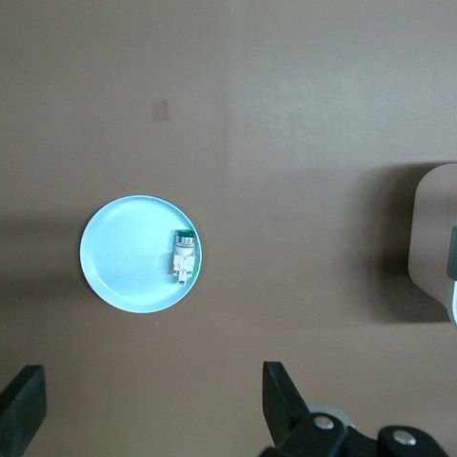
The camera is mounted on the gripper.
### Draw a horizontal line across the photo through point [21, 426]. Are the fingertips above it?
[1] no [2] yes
[2] yes

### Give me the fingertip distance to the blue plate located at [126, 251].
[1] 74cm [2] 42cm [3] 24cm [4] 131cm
[2] 42cm

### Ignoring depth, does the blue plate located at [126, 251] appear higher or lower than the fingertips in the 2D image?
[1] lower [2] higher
[2] higher

